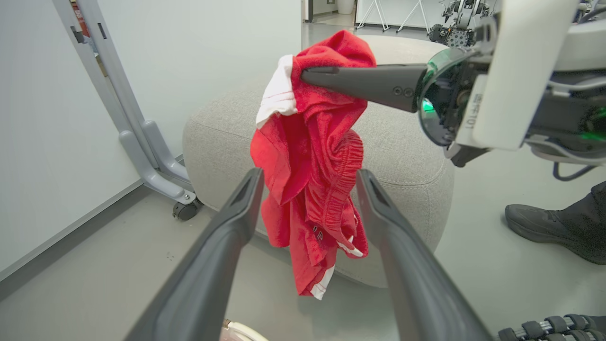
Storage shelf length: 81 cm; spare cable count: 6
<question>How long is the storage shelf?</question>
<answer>81 cm</answer>
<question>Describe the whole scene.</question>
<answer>A dark robotic gripper reaching in from the right holds up a red garment with white trim. Behind it are a round light grey pouf and a white panel on a wheeled metal stand, on a grey floor. Two blurry grey gripper fingers are in the foreground, and a person's dark shoe is at the right.</answer>
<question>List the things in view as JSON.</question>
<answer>["red and white garment", "robot arm with dark gripper", "two grey gripper fingers", "light grey pouf", "white panel on a wheeled stand", "dark shoe and trouser leg", "grey floor"]</answer>
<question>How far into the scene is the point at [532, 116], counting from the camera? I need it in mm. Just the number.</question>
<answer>92</answer>
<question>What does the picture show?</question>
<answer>A robot gripper holds up a red and white garment in front of a round light grey pouf.</answer>
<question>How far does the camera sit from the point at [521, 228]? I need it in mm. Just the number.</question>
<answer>628</answer>
